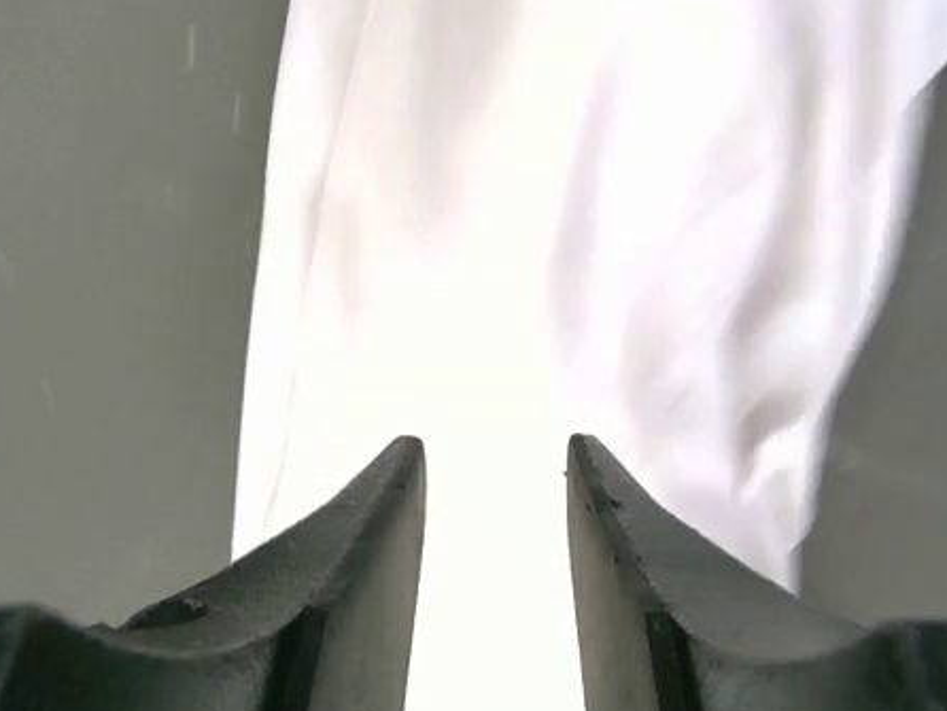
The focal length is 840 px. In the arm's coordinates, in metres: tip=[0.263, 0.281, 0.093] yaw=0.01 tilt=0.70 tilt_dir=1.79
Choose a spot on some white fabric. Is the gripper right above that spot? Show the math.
White fabric: at (608, 68)
Spot straight below the gripper: (542, 369)
Error right in the picture ≈ 0.015 m
Error up in the picture ≈ 0.073 m
Picture right, in the arm's axes = (cos(yaw), sin(yaw)) = (cos(0.01), sin(0.01)) = (1.000, 0.010)
Picture up, in the arm's axes = (-sin(yaw), cos(yaw)) = (-0.010, 1.000)
Move = error right × picture right + error up × picture up = 0.015 × (1.000, 0.010) + 0.073 × (-0.010, 1.000) = (0.014, 0.073) m
Goal = tip + move = (0.263, 0.281) + (0.014, 0.073) = (0.277, 0.354) m
Length of the move = √(0.014² + 0.073²) = 0.074 m
Lined up (within 0.02 m)? 0.074 ≥ 0.02, so no
